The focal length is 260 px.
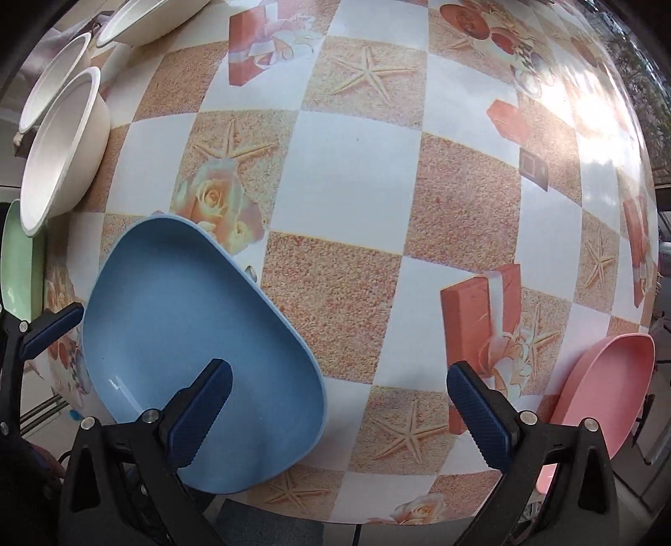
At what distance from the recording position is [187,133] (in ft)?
0.470

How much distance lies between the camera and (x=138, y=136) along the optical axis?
5.55 inches

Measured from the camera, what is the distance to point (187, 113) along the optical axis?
14.0 cm

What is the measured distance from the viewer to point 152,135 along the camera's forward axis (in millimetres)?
142

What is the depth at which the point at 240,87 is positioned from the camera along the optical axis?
139 mm

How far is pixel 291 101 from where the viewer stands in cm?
14.1

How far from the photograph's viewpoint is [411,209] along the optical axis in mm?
150

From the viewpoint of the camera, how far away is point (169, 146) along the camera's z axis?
0.473 feet

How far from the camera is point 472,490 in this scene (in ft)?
0.575

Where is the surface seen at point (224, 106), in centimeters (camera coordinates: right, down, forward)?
(-8.2, -13.0, 14.1)
